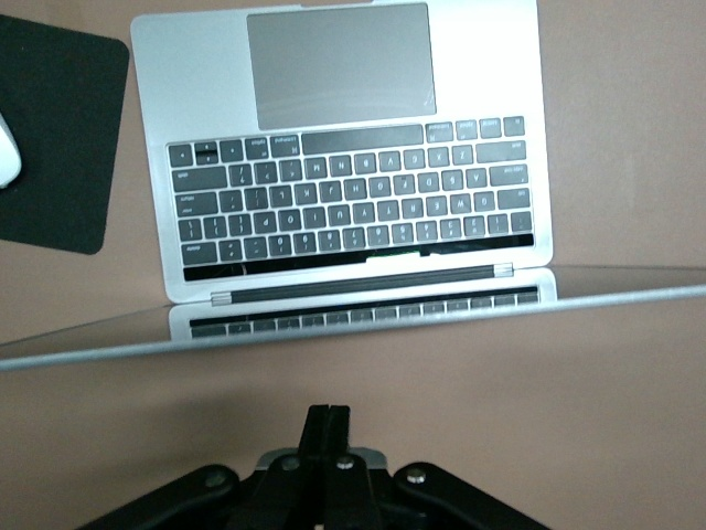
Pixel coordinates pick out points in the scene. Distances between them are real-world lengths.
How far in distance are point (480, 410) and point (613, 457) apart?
125 mm

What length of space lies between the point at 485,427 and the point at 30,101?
1.419ft

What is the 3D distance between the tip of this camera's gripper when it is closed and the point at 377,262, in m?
0.181

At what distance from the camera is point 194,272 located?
324mm

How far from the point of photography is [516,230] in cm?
33.4

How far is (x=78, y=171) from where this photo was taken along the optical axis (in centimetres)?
31.9

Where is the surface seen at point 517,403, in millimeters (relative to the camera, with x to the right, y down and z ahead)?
(133, 110, 351)

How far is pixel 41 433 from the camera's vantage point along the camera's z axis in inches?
13.03

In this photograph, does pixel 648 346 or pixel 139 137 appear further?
pixel 648 346

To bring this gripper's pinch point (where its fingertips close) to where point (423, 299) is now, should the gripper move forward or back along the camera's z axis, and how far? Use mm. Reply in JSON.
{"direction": "forward", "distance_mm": 171}

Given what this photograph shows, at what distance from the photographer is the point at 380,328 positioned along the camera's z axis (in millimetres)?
335

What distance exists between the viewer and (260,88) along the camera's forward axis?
0.315 metres

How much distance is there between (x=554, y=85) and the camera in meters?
0.333

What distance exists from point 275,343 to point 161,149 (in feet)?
0.555

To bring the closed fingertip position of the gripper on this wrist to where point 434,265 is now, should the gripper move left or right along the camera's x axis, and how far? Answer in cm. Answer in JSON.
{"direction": "right", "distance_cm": 7.1}

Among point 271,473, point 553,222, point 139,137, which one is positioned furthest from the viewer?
point 553,222

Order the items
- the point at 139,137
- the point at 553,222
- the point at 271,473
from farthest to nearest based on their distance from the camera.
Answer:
the point at 553,222
the point at 139,137
the point at 271,473

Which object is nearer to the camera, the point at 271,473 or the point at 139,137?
the point at 271,473

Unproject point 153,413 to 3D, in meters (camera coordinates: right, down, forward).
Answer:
(-0.160, 0.113, 0.335)

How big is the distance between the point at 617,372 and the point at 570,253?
0.357 feet

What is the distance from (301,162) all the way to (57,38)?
0.199 metres

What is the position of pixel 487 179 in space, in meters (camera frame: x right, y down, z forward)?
(0.101, -0.070, 0.331)

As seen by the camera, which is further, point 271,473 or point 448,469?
point 448,469

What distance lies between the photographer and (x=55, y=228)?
321mm

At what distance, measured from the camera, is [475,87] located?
325 mm

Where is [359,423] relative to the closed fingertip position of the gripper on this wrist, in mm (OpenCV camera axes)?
(12, 62, 180)

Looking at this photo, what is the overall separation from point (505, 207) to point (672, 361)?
0.196 metres
